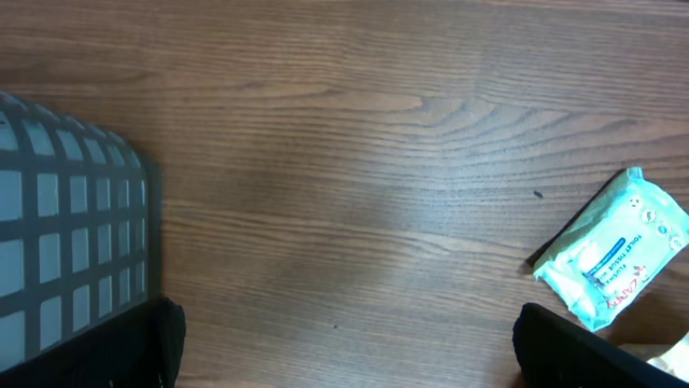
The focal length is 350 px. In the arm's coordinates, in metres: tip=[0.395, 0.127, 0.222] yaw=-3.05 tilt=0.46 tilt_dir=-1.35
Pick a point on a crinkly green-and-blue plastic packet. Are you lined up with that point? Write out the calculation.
Crinkly green-and-blue plastic packet: at (610, 252)
Going straight down, the gripper lands at: (361, 231)
Offset right in the picture ≈ 0.203 m
Offset up in the picture ≈ -0.012 m
Picture right, in the arm's axes = (cos(yaw), sin(yaw)) = (cos(-3.05), sin(-3.05)) = (-0.996, -0.091)
Picture up, in the arm's axes = (-sin(yaw), cos(yaw)) = (0.091, -0.996)
Move = offset right × picture right + offset up × picture up = 0.203 × (-0.996, -0.091) + (-0.012) × (0.091, -0.996) = (-0.203, -0.007) m
New position = tip + move = (0.395, 0.127) + (-0.203, -0.007) = (0.192, 0.120) m
Distance to move = √((-0.203)² + (-0.007)²) = 0.203 m
Lined up (within 0.02 m)? 0.203 ≥ 0.02, so no
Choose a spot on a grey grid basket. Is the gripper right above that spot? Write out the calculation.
Grey grid basket: at (72, 171)
Going straight down, the gripper lands at: (361, 231)
Offset right in the picture ≈ -0.174 m
Offset up in the picture ≈ 0.046 m
Picture right, in the arm's axes = (cos(yaw), sin(yaw)) = (cos(-3.05), sin(-3.05)) = (-0.996, -0.091)
Picture up, in the arm's axes = (-sin(yaw), cos(yaw)) = (0.091, -0.996)
Move = offset right × picture right + offset up × picture up = -0.174 × (-0.996, -0.091) + 0.046 × (0.091, -0.996) = (0.177, -0.030) m
New position = tip + move = (0.395, 0.127) + (0.177, -0.030) = (0.572, 0.097) m
Distance to move = √(0.177² + (-0.030)²) = 0.180 m
Lined up (within 0.02 m)? 0.180 ≥ 0.02, so no
